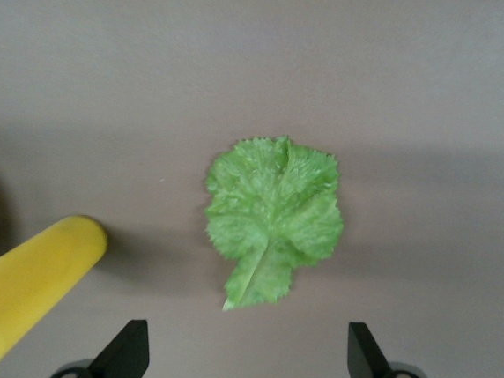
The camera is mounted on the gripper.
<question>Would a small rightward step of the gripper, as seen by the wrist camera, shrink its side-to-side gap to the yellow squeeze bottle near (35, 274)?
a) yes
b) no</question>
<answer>b) no</answer>
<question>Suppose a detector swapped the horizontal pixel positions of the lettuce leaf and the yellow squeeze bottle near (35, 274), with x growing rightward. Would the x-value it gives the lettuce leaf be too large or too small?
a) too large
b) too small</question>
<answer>b) too small</answer>
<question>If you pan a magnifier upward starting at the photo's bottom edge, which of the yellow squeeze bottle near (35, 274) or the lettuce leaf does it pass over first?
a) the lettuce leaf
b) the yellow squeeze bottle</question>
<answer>b) the yellow squeeze bottle</answer>
